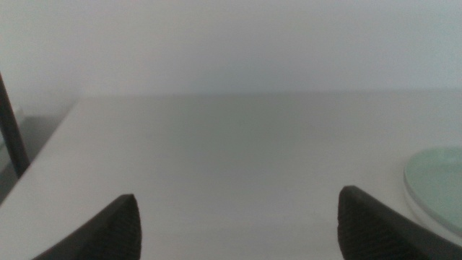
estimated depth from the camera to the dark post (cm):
40.5
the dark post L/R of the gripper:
left
